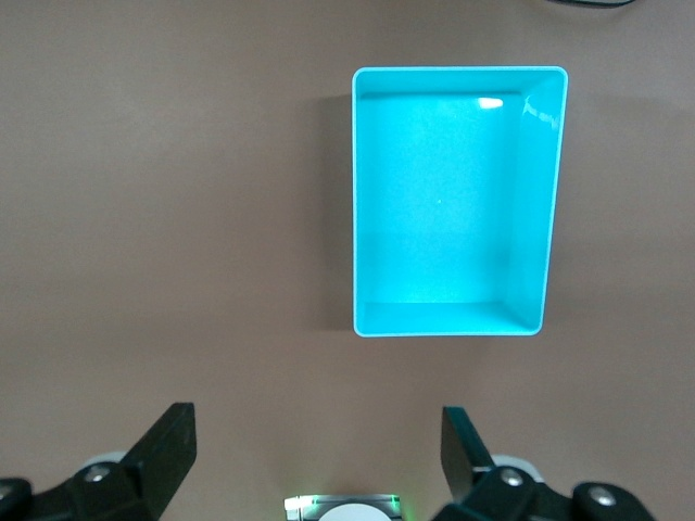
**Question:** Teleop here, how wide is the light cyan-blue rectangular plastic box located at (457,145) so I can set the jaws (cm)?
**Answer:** 25.8 centimetres

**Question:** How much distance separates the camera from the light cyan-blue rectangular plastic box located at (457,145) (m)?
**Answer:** 0.579 metres

